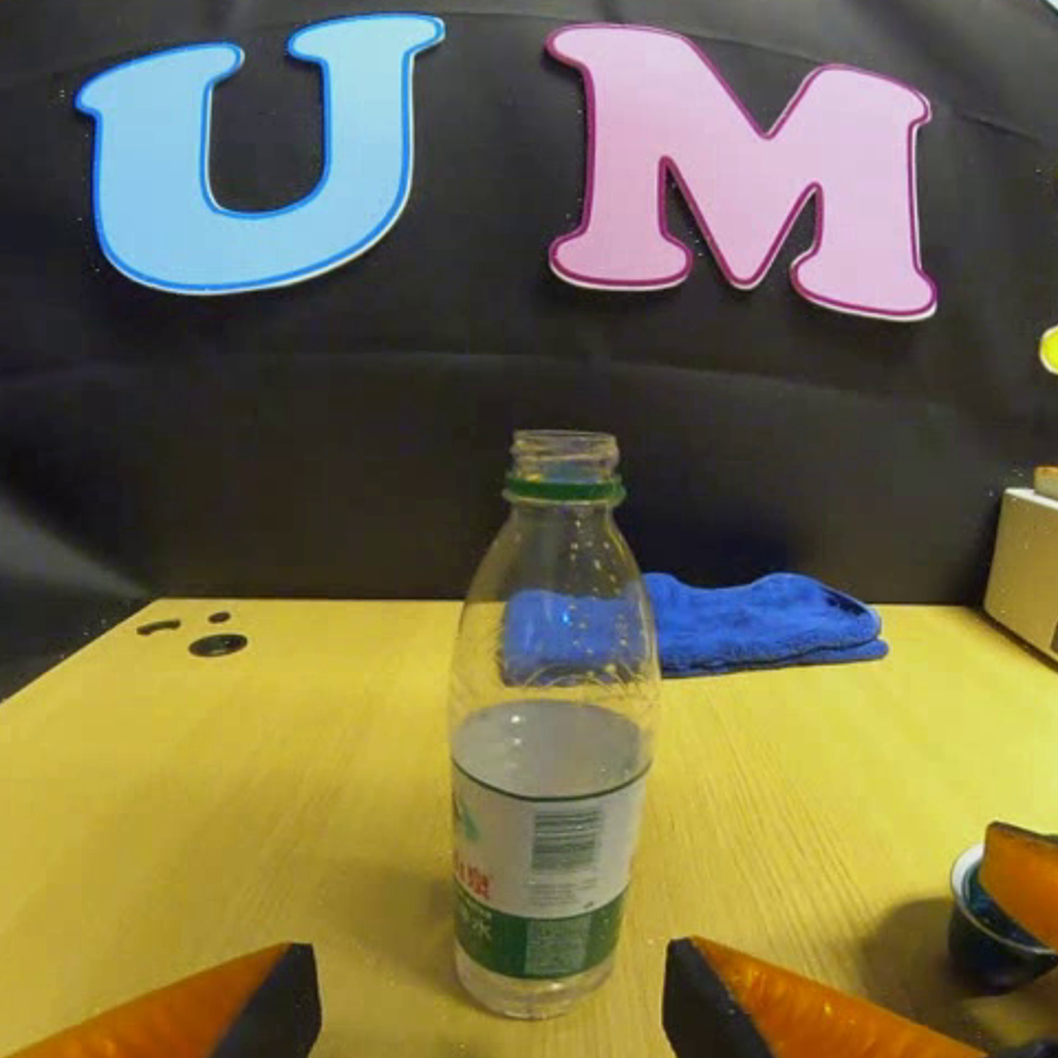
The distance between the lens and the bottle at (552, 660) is 17.7 cm.
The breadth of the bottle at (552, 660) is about 5.7 cm.
